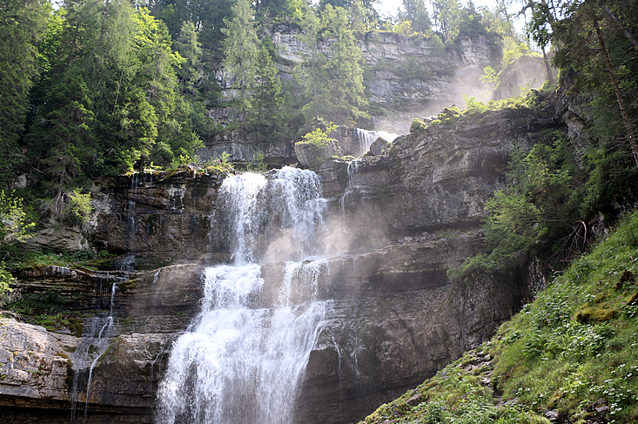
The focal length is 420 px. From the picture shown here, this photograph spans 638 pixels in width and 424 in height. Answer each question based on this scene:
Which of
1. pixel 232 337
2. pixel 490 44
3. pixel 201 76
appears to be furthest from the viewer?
pixel 490 44

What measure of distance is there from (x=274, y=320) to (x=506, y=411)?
12.3 metres

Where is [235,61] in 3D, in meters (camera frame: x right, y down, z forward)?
(-7.47, -13.47, 36.91)

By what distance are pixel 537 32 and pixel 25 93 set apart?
83.7ft

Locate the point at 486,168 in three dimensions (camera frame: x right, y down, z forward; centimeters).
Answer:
(862, -226, 2161)

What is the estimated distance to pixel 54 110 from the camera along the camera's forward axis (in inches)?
991

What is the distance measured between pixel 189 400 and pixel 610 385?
14.7 metres

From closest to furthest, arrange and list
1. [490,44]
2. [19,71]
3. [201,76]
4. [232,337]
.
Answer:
[232,337] → [19,71] → [201,76] → [490,44]

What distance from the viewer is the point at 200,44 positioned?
130ft

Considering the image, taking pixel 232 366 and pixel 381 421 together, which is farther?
pixel 232 366

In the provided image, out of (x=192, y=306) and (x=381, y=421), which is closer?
(x=381, y=421)

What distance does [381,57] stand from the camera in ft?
160

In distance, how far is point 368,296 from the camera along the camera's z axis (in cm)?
1884

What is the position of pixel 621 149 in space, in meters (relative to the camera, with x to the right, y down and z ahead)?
(8.26, -1.72, 11.47)

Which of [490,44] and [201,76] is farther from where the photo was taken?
[490,44]

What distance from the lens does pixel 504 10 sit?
30050mm

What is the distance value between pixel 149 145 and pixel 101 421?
16852 mm

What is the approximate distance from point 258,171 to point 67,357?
15.6m

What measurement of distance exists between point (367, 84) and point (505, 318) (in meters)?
34.4

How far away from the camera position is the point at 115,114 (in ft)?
86.8

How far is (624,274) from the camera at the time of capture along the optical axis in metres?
8.87

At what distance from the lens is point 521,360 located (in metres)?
8.81

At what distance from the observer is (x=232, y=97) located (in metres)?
37.7
